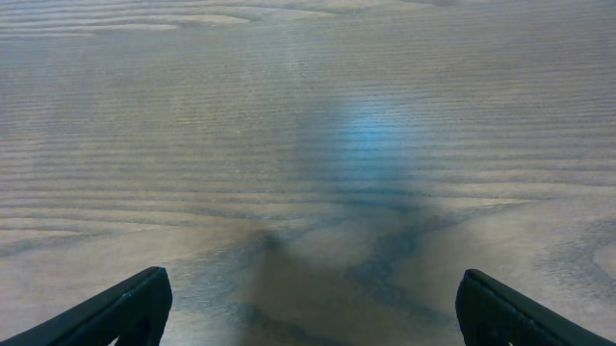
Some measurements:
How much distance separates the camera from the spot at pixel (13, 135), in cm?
The depth is 22.3 centimeters.

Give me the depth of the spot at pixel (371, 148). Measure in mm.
That's 203 millimeters.

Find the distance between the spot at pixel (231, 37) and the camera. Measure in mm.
257 millimeters.

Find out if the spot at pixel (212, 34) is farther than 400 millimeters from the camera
no

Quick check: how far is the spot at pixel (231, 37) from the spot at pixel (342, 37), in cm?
Around 9.1 centimeters.

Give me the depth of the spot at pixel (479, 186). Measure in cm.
18.7 centimeters or so.

